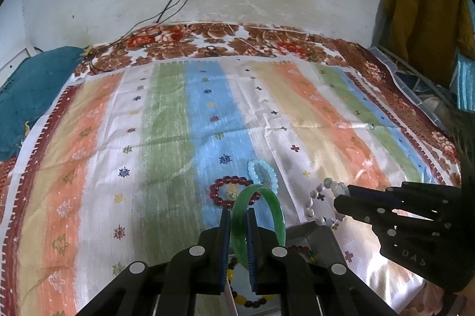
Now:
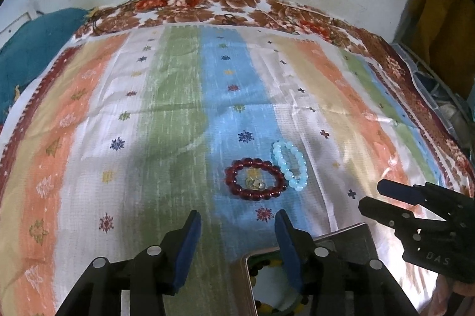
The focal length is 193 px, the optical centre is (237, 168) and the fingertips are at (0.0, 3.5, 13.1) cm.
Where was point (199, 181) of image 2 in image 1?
[189, 198]
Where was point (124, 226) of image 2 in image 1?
[134, 234]
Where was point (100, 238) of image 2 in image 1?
[114, 245]
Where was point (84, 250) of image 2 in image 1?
[102, 255]
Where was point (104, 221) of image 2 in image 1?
[117, 231]
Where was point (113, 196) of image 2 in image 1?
[123, 213]
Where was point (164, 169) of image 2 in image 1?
[162, 190]
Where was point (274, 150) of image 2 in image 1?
[248, 168]
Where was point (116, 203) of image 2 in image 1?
[126, 218]
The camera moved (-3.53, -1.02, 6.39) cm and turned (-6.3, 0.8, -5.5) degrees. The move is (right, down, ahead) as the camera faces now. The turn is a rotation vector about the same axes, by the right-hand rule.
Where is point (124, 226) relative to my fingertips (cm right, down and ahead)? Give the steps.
Match in image 1: (134, 234)
Lens distortion: too large to triangulate
Depth ≈ 18.1 cm
Right of the camera ≈ -12.6 cm
Down from the camera ≈ 6.4 cm
Offset = (right, down, depth) - fingertips = (-12.6, 6.4, 18.1) - (0.0, 3.5, 13.1) = (-12.6, 2.9, 5.0) cm
Is that point where the fingertips would close? no
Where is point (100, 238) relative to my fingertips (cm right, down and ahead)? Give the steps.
Match in image 1: (114, 245)
Lens distortion: noticeable, but triangulation still works here
Corrected for the turn = (114, 245) rotated by (6.3, -0.8, 5.5) degrees = (109, 210)
Shift in y = 210 - 238 = -28 px
Pixels from centre = 210 - 168 = 42 px
Depth = (focal length × move down - pixels from centre × move ahead) / shift = (193 × (-1.02) - 42 × 6.39) / (-28) = (-196.86 - 268.38) / (-28) = -465.24 / (-28) = 16.6 cm
Right of the camera ≈ -15.5 cm
Down from the camera ≈ 7.9 cm
Offset = (right, down, depth) - fingertips = (-15.5, 7.9, 16.6) - (0.0, 3.5, 13.1) = (-15.5, 4.4, 3.5) cm
Is that point where the fingertips would close? no
